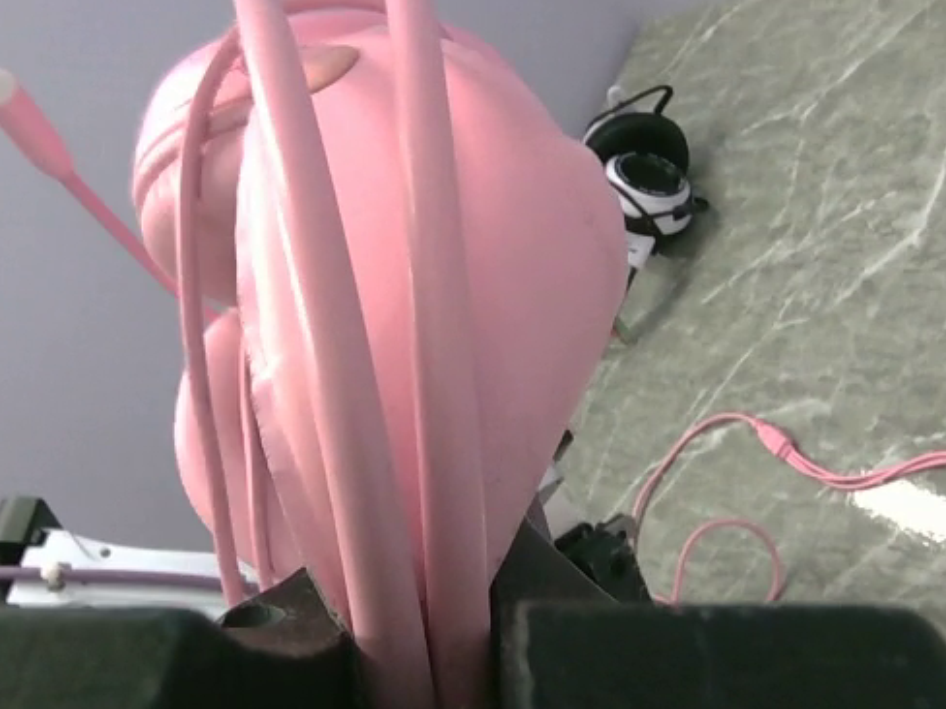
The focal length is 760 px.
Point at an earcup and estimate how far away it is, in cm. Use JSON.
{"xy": [627, 132], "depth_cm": 69.4}
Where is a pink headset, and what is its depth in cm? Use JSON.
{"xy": [355, 184], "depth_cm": 8.2}
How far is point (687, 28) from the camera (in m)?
0.847
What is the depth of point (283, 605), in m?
0.078
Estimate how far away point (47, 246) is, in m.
0.700
